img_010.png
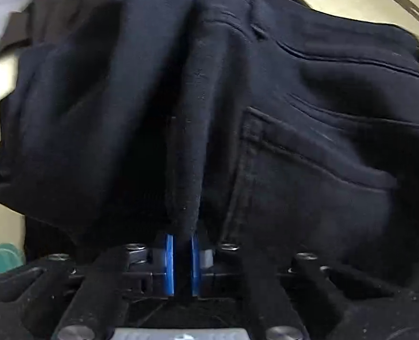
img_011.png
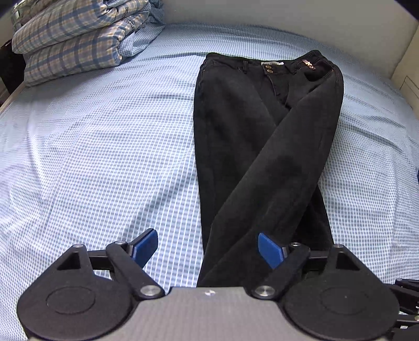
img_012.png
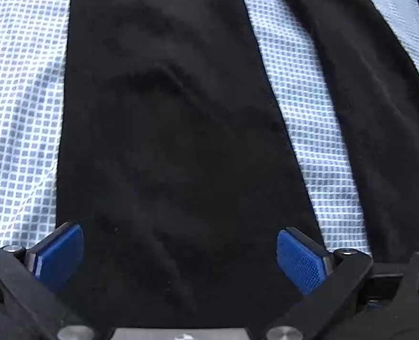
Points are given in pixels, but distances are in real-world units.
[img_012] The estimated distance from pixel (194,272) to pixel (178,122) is 12 cm.
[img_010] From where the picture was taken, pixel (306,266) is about 9 cm away.
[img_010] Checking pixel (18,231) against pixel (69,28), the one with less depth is pixel (18,231).
